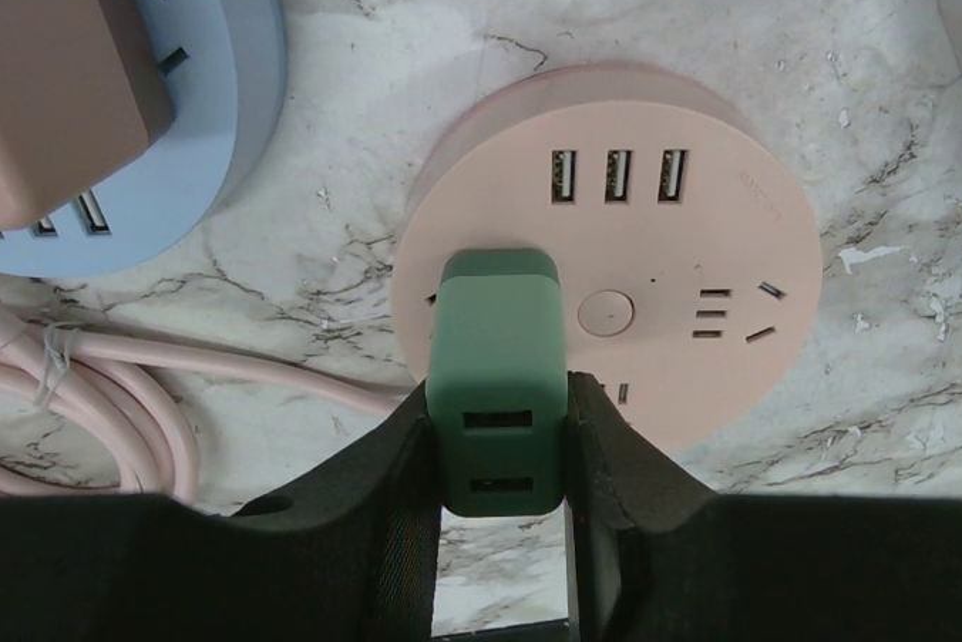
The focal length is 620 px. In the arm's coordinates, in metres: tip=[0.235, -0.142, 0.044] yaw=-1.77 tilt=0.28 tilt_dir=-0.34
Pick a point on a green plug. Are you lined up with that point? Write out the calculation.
Green plug: pixel (497, 358)
Going straight down, the gripper lands at: (509, 384)
Error right in the picture ≈ -0.002 m
Error up in the picture ≈ 0.025 m
Picture right, in the arm's axes = (cos(yaw), sin(yaw)) = (cos(-1.77), sin(-1.77)) = (-0.198, -0.980)
Picture up, in the arm's axes = (-sin(yaw), cos(yaw)) = (0.980, -0.198)
Move = error right × picture right + error up × picture up = -0.002 × (-0.198, -0.980) + 0.025 × (0.980, -0.198) = (0.025, -0.003) m
New position = tip + move = (0.235, -0.142) + (0.025, -0.003) = (0.260, -0.145) m
Distance to move = √(0.025² + (-0.003)²) = 0.025 m
Lined up (within 0.02 m)? 0.025 ≥ 0.02, so no
